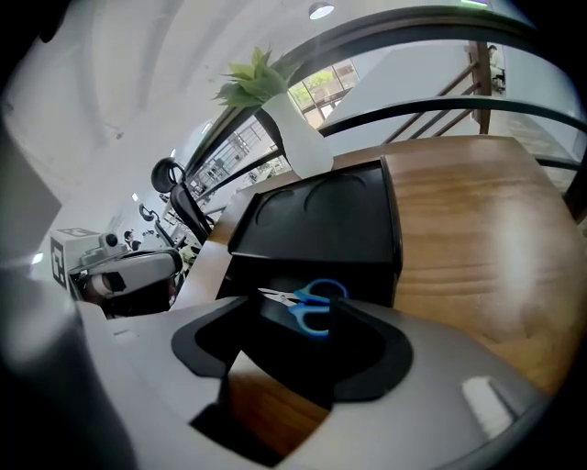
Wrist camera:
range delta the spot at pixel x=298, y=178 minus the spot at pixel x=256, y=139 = -16.7 ft.
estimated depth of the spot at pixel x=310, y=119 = 19.5 ft.
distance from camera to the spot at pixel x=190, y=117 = 10.9 ft.
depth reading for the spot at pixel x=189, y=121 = 11.2 ft.
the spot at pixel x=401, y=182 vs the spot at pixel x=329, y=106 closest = The spot at pixel x=401, y=182.
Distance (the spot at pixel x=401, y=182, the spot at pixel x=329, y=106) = 25.2 ft.
